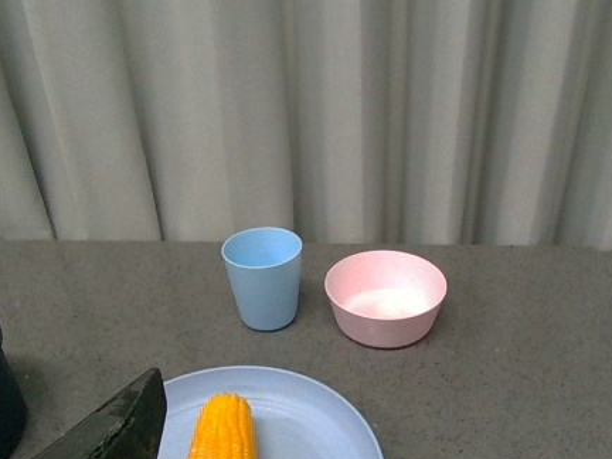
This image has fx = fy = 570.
Prompt: distance camera the spot at 581,204
(in inches) Roughly is fine.
Response: The estimated depth of the spot at 581,204 from the camera is 27 inches.

Prompt: Please report the distance between the lens and the spot at 43,432. (in inches) Roughly is fine.
Response: The camera depth at the spot at 43,432 is 18 inches.

Prompt: For my depth test, please say which of the spot at 380,380 and the spot at 437,224 is the farther object.
Response: Out of the spot at 380,380 and the spot at 437,224, the one further from the camera is the spot at 437,224.

Prompt: Is the spot at 206,386 located more distant from the camera compared to the spot at 398,206?
Response: No

Prompt: How far does the camera sit from the spot at 356,91 (inches)? Roughly is fine.
Response: The spot at 356,91 appears at a camera distance of 25 inches.

